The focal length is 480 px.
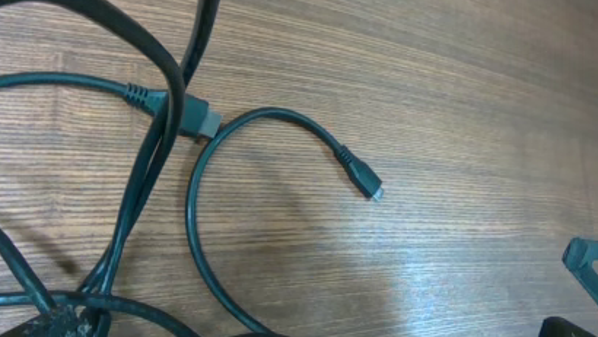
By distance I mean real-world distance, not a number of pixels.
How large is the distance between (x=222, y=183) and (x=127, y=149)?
0.175ft

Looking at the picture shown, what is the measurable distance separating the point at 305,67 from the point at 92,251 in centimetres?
17.2

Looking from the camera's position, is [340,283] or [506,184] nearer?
[340,283]

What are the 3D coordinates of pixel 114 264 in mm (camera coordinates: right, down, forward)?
(-88, 46, 228)

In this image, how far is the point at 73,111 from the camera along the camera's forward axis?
0.24 m

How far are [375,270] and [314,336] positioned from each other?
0.06 metres

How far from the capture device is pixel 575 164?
46.5 centimetres

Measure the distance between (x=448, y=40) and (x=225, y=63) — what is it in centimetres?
21.2

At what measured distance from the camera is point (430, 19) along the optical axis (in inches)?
15.52

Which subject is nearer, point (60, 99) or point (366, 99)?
point (60, 99)

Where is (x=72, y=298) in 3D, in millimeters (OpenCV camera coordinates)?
(-102, 59, 216)

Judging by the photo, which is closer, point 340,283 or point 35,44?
point 35,44

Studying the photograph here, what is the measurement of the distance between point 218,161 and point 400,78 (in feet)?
0.55

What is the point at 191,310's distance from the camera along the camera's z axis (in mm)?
245

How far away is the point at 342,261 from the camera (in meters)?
0.30

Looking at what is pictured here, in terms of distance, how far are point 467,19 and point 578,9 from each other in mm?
217

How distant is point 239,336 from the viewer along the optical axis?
252 millimetres

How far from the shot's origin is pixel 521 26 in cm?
46.6

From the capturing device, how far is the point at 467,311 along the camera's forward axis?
0.34m

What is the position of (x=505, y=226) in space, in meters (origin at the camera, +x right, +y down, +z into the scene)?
(0.173, 0.049, 0.388)

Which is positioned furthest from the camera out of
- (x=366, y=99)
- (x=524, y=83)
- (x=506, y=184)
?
(x=524, y=83)

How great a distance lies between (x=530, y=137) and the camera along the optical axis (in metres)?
0.43

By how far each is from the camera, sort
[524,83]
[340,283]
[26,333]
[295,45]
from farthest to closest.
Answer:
[524,83]
[295,45]
[340,283]
[26,333]
